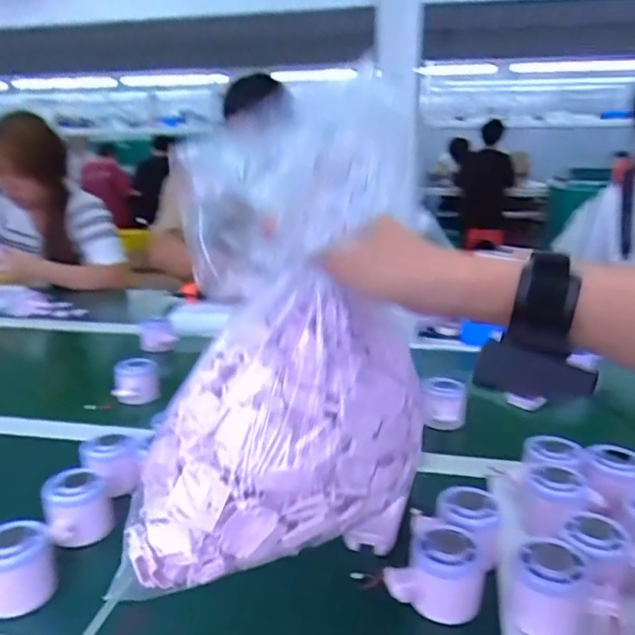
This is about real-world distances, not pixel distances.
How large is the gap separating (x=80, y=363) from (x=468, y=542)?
1117 millimetres

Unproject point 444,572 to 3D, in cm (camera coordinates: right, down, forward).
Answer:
(9.8, 19.7, 44.0)

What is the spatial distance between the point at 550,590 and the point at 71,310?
3.746 ft

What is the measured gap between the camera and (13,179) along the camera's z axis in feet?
4.54

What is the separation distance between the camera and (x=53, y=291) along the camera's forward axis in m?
1.48

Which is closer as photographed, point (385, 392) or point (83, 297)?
point (385, 392)

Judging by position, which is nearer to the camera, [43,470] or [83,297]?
[43,470]

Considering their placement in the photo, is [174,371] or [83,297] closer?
[174,371]

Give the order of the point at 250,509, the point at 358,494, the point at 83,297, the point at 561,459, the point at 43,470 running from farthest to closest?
the point at 83,297
the point at 43,470
the point at 561,459
the point at 358,494
the point at 250,509

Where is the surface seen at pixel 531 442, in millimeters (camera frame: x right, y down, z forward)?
(226, 132, 603)

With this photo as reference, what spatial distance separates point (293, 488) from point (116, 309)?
1.30 metres

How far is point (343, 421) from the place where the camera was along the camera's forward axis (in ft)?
1.24

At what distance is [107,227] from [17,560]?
3.980 ft

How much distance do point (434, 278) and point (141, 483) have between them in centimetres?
23.9

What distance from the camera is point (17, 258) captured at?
1.39 m

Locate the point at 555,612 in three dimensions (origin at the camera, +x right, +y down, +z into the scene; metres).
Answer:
(0.183, 0.226, 0.438)

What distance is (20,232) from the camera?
1.53 metres

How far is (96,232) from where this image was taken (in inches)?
60.18

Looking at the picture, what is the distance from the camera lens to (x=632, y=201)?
4.025 feet

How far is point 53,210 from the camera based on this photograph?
1460mm

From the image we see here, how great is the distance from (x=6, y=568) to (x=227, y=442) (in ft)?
0.80

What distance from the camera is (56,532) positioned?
512 mm

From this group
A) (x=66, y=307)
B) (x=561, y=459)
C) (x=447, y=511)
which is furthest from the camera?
(x=66, y=307)
